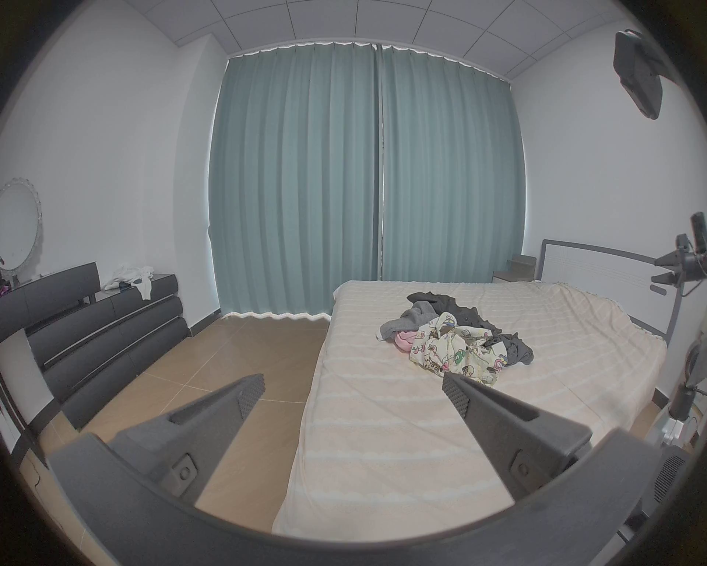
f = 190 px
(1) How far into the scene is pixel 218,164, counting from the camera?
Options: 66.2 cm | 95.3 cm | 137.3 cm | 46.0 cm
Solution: 137.3 cm
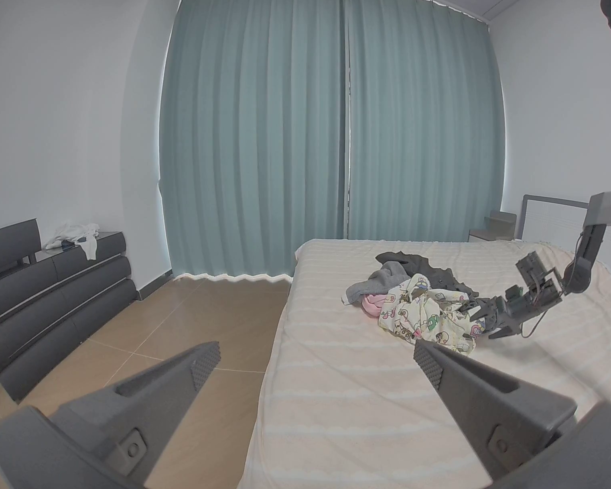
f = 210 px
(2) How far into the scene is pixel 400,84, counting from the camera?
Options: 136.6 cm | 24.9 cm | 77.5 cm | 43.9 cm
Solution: 136.6 cm
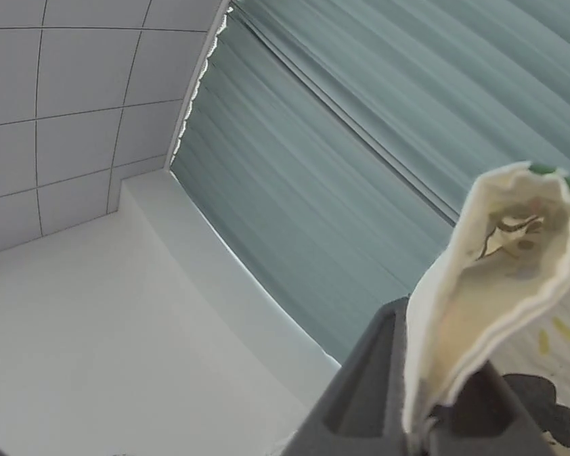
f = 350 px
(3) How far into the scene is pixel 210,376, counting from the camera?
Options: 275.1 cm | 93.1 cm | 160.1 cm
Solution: 275.1 cm
